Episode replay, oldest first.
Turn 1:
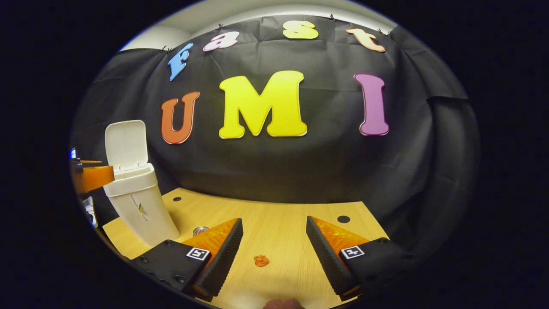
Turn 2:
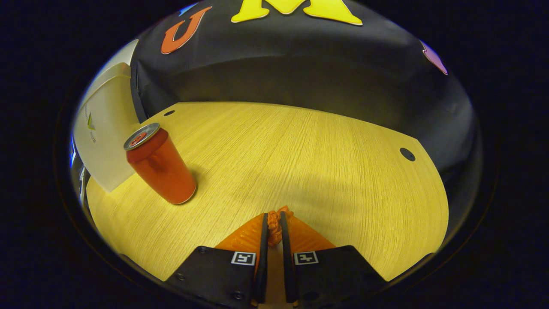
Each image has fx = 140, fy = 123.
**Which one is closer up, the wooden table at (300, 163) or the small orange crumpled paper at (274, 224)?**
The small orange crumpled paper sits closer.

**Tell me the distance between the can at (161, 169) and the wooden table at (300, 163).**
Somewhere around 0.194 m.

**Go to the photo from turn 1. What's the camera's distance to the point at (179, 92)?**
Roughly 0.510 m.

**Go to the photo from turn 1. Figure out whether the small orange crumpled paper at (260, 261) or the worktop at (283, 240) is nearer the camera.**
The small orange crumpled paper, it seems.

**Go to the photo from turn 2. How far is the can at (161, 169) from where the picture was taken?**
That's 0.108 m.

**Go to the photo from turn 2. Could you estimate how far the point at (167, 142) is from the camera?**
I'd say 0.111 m.

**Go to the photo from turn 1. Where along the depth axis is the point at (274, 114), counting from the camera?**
It's about 0.476 m away.

